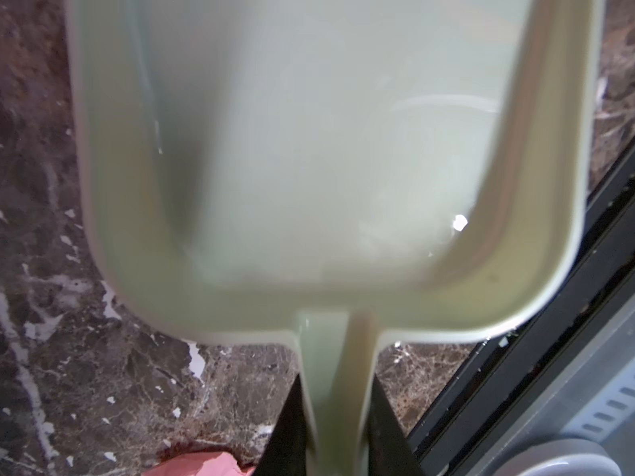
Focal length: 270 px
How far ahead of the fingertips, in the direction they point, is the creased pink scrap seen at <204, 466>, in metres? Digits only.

0.023

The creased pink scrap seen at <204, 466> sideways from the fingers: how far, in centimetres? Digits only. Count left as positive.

+7.6

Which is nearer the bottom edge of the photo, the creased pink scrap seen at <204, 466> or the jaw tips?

the creased pink scrap seen at <204, 466>

